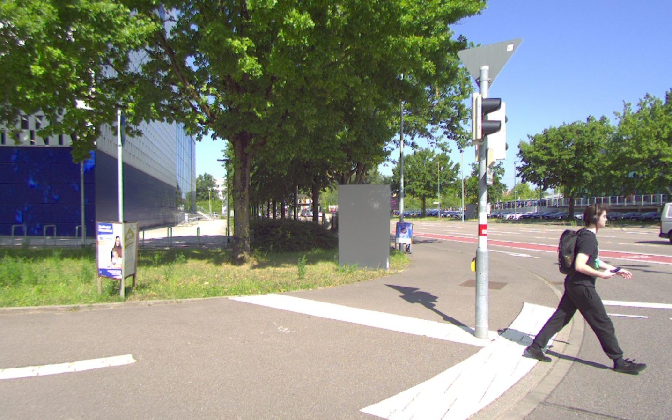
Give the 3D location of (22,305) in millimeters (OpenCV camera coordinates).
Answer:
(-4432, 1308, 6160)

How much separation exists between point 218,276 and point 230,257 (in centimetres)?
404

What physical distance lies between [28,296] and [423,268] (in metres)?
9.99

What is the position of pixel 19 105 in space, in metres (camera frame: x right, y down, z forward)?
(-8.61, -2.76, 11.97)

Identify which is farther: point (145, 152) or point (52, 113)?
point (145, 152)

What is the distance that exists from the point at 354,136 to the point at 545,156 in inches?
1675

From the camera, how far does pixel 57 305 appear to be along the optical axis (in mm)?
6333

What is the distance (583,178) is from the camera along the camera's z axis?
5682 cm

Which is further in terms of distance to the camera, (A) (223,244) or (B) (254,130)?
(A) (223,244)

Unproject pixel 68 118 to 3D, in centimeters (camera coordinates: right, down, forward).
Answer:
(-689, -227, 1141)

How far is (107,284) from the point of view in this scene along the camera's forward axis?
8.33 m

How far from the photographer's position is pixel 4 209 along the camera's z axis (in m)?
22.9

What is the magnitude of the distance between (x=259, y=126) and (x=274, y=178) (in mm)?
22477

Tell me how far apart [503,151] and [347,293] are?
384cm

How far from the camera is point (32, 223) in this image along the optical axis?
916 inches

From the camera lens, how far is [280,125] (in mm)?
12891

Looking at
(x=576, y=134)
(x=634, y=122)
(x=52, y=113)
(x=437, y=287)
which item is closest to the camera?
(x=437, y=287)

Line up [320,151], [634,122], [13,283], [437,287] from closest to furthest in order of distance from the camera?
[13,283] < [437,287] < [320,151] < [634,122]

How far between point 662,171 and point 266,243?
39651 millimetres

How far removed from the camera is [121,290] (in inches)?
310

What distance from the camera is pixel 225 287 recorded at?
8920 millimetres

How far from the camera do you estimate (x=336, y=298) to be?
325 inches

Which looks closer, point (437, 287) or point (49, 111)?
point (437, 287)
